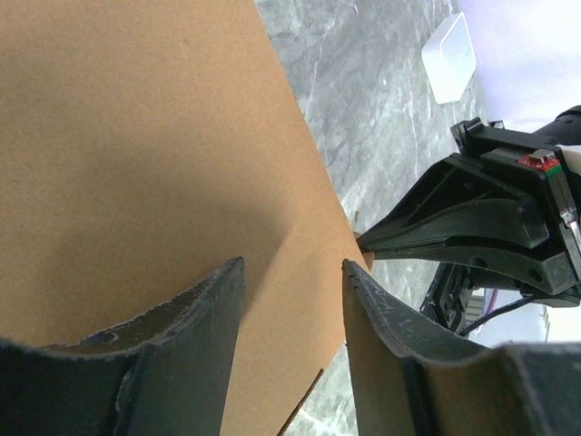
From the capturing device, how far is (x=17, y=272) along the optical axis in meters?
0.100

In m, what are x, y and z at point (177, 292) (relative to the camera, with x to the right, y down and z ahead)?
(-0.038, 0.025, 0.132)

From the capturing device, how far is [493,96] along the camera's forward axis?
2.033ft

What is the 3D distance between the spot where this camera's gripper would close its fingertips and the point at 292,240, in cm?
2.4

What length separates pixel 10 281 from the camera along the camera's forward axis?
9.9 centimetres

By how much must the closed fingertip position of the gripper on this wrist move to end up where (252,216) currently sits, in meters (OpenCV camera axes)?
(-0.015, -0.019, 0.006)

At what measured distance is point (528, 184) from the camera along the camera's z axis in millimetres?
167

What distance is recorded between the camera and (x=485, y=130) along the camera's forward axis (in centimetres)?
22.2

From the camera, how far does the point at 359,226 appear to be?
1.063 feet

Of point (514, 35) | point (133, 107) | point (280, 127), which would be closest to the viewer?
point (133, 107)

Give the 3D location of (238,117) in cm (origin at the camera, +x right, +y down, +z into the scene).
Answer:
(-2.0, -3.8, 15.0)

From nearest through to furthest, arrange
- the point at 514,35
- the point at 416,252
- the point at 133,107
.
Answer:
1. the point at 133,107
2. the point at 416,252
3. the point at 514,35

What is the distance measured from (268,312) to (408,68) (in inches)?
13.09

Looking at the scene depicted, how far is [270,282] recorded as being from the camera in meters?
0.161

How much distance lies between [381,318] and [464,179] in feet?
0.536

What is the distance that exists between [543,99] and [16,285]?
694 millimetres

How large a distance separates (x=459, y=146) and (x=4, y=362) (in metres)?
0.247

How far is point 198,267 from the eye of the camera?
138mm

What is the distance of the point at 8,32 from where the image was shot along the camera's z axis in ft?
0.324

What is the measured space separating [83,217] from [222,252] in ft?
0.162

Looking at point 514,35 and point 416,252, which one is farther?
point 514,35

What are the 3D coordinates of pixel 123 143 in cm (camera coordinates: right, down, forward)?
(-5.0, -2.2, 11.9)

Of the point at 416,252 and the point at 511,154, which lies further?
the point at 416,252

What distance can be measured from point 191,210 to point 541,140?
15.7 centimetres

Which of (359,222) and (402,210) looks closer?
(402,210)

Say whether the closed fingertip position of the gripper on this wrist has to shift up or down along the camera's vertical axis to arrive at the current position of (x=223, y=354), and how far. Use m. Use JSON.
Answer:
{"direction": "down", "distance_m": 0.024}

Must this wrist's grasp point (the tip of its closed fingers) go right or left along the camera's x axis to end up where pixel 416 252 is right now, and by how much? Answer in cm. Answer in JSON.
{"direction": "right", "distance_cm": 7.6}
